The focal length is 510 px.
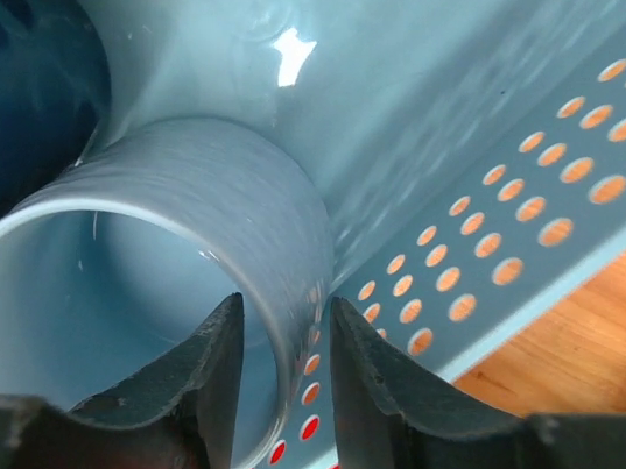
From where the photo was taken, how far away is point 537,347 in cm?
21.7

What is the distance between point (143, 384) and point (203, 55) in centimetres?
13.1

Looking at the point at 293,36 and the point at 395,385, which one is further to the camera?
the point at 293,36

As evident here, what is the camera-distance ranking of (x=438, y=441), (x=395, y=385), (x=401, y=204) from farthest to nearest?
(x=401, y=204), (x=395, y=385), (x=438, y=441)

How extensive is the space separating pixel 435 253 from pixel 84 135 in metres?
0.121

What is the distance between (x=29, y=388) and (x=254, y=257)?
0.263 feet

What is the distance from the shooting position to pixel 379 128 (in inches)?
7.26

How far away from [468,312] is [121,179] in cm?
9.2

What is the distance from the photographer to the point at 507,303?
0.121 m

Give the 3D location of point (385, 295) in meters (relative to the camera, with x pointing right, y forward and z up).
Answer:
(0.024, 0.172, -0.021)

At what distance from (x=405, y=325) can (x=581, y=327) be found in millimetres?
106

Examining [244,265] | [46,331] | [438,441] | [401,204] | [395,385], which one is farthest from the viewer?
[401,204]

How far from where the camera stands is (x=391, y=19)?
0.171 metres

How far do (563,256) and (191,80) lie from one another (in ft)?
0.439

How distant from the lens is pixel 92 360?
0.550ft

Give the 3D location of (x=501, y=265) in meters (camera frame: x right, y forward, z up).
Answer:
(0.049, 0.133, -0.008)

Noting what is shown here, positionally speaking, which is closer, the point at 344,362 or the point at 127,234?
the point at 344,362

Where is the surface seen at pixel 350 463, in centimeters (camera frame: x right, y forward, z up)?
(0.7, 9.1, -4.2)

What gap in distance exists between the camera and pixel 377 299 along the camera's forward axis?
0.571 ft

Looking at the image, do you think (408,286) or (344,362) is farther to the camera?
(408,286)

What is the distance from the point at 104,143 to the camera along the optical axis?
18.6 cm

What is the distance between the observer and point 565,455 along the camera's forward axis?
1.29 inches

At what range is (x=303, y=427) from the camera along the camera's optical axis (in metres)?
0.154
